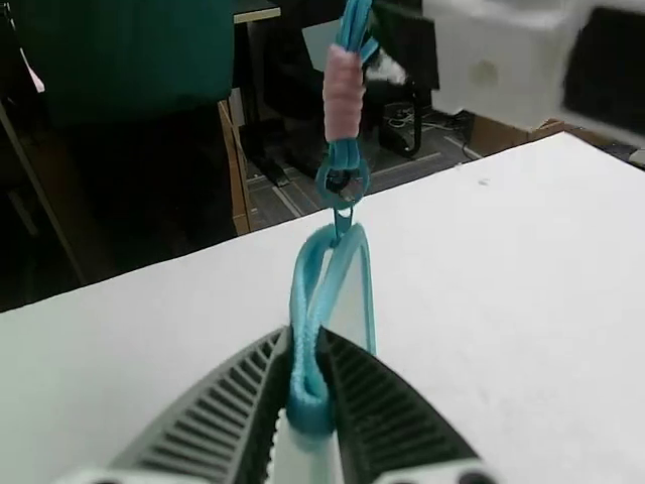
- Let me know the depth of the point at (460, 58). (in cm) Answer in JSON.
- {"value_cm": 16.2}
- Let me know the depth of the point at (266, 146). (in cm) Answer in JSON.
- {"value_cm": 266.1}
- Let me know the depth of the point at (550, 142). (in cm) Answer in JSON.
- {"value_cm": 76.4}
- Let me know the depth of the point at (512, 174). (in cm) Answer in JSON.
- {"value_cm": 68.7}
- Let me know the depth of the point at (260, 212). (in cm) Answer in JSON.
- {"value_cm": 212.0}
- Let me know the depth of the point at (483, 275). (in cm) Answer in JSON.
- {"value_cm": 51.9}
